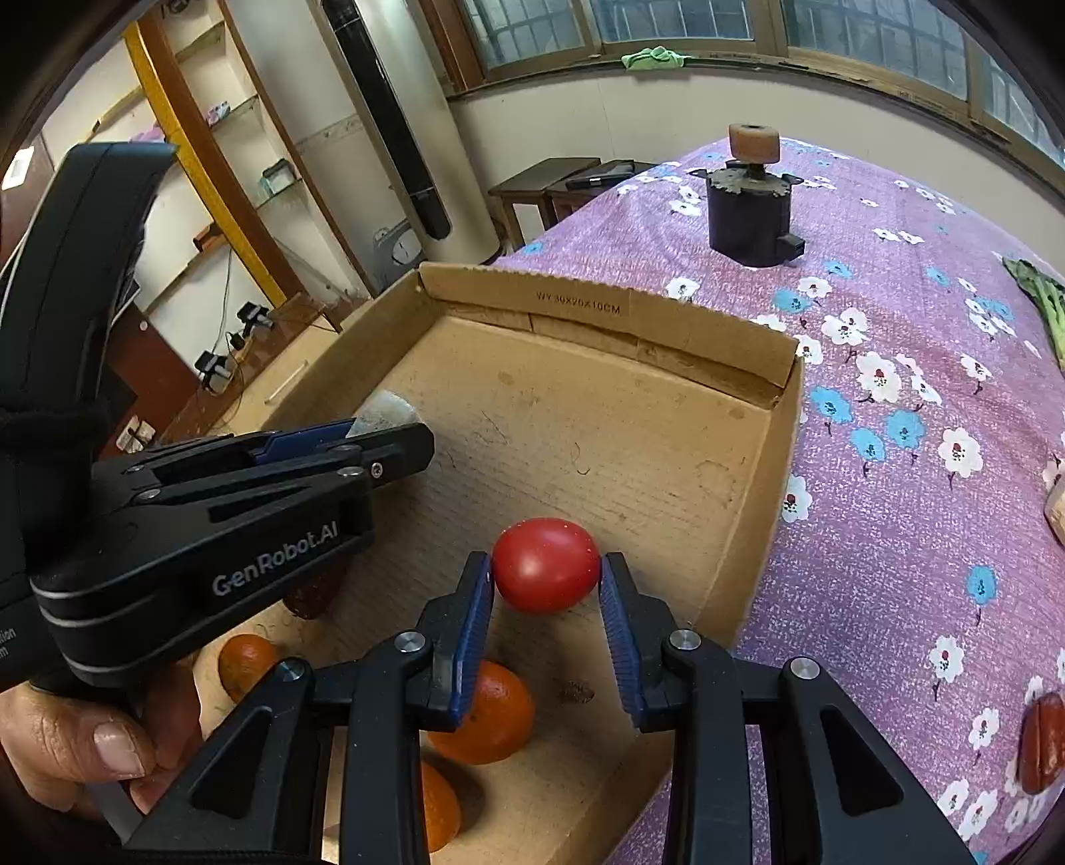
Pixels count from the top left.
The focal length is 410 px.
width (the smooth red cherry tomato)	3.1 centimetres
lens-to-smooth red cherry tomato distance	10.8 centimetres
